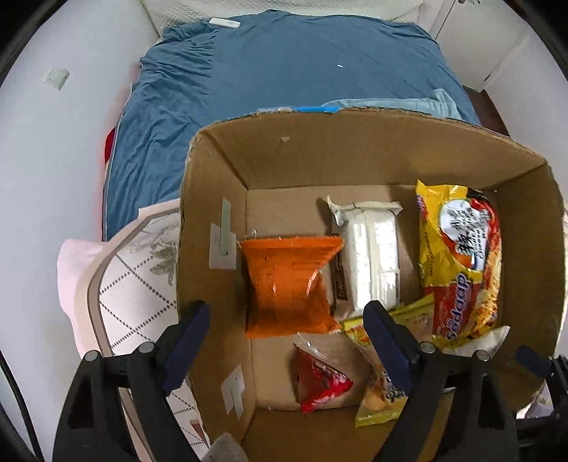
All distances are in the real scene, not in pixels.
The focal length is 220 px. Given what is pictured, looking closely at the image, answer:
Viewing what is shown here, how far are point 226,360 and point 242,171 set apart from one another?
0.14 metres

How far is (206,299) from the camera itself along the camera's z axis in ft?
0.41

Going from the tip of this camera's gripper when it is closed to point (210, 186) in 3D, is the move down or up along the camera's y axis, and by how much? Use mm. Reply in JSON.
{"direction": "up", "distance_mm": 70}

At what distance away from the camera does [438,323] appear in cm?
15.0

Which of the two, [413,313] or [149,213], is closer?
[413,313]

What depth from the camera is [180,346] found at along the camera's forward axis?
0.07 metres

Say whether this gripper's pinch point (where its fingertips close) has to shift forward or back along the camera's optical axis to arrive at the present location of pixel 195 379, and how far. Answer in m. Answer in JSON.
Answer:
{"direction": "back", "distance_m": 0.034}

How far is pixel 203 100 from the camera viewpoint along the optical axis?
1.919 feet

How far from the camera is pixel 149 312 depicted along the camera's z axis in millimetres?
176

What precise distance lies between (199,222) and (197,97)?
71.7 cm

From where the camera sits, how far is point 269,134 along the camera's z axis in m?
0.12

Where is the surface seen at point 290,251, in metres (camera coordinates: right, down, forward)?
(0.004, 0.007, 0.165)

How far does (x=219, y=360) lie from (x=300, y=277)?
0.09 m

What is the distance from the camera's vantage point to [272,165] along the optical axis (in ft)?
0.52

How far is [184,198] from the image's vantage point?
4.13 inches

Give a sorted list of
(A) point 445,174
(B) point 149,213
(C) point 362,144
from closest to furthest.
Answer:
(C) point 362,144, (A) point 445,174, (B) point 149,213

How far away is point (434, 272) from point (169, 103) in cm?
85.5

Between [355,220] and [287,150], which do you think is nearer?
[287,150]

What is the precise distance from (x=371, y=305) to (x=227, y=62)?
91.3cm

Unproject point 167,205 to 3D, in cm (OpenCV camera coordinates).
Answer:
(-18.7, -5.7, 30.7)

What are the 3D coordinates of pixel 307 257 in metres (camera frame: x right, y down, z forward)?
(0.017, 0.012, 0.162)

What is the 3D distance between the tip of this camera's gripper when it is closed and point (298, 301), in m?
0.03

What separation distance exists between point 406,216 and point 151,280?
25.7 cm

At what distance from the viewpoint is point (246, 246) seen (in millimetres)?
172

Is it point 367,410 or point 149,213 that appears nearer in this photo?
point 367,410

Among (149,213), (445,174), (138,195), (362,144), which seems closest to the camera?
(362,144)

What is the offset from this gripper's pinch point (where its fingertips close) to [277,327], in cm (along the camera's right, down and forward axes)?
(-0.6, 3.4, 3.5)
